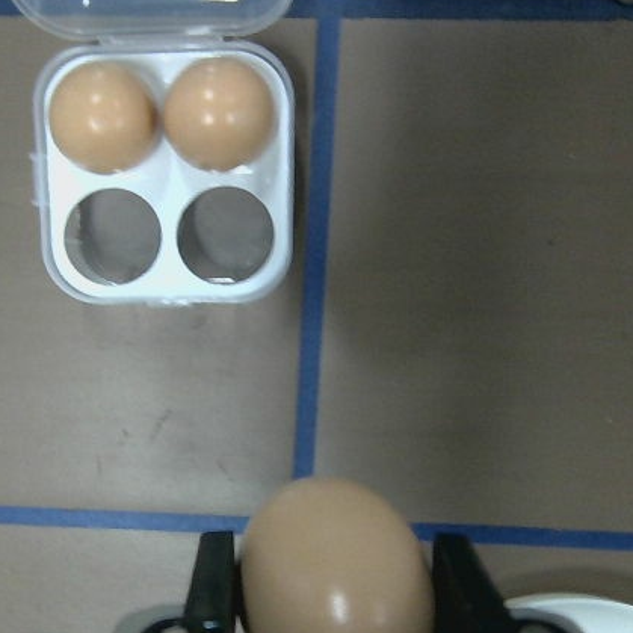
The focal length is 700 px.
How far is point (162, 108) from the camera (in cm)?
27.0
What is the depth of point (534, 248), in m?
0.307
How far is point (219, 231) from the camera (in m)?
0.307
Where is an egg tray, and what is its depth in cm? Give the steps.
Position in the image: (219, 222)
Edges: (35, 172), (292, 172)
Size in pixels = 292 - 35 = 257 px
Actual size ≈ 10.3 cm
Depth = focal length × actual size / size in pixels = 700 × 10.3 / 257 = 28.1 cm
